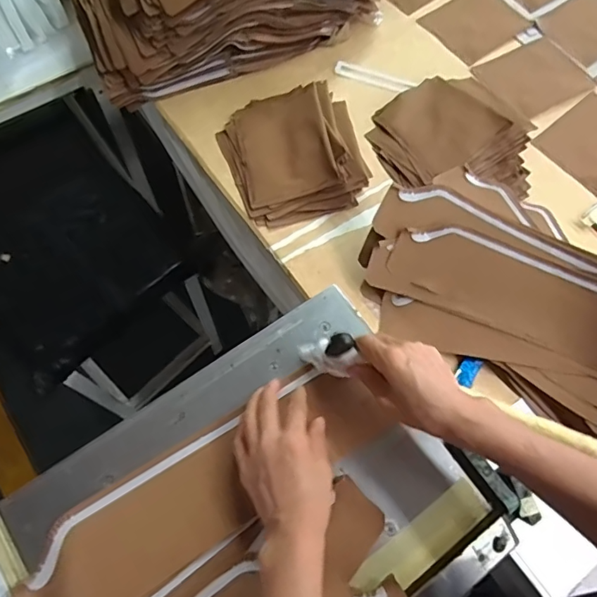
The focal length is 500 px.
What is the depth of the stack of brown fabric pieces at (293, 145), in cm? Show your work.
Edge pixels: (270, 97), (315, 217)
Real size: about 19.8 cm
Apparent size = sqrt((315 - 270)^2 + (217 - 97)^2) = 128 px
Depth = focal length * real size / apparent size = 500 * 19.8 / 128 = 77.3 cm
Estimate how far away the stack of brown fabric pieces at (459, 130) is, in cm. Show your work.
Edge pixels: (365, 136), (528, 136)
Real size: about 26.1 cm
Apparent size = 528 - 365 = 163 px
Depth = focal length * real size / apparent size = 500 * 26.1 / 163 = 80.1 cm
